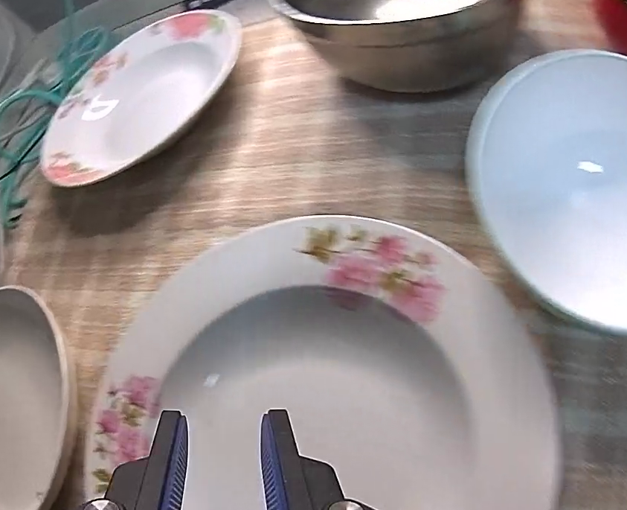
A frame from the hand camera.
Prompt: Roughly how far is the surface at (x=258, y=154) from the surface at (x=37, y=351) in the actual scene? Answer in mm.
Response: ~201 mm

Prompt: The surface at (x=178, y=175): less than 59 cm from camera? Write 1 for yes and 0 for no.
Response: 1

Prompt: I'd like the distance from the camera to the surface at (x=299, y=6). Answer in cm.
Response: The camera is 24.3 cm from the surface at (x=299, y=6).

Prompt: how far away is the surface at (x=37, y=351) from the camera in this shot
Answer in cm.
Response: 27.1 cm, roughly.

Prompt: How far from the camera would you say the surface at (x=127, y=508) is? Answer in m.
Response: Its depth is about 0.072 m.

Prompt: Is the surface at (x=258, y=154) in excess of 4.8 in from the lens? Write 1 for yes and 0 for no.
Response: 1

